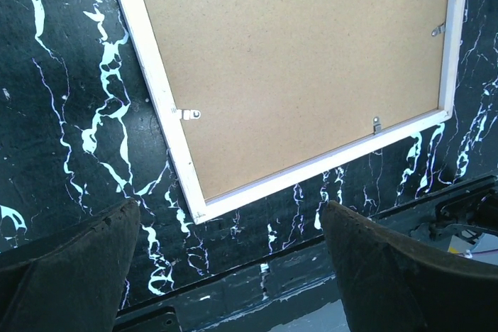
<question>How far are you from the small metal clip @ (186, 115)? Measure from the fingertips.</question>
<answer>13.3cm</answer>
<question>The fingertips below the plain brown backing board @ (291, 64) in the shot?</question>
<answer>yes</answer>
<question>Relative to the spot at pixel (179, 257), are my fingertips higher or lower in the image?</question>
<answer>higher</answer>
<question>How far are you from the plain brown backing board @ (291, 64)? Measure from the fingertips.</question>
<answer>18.0cm</answer>
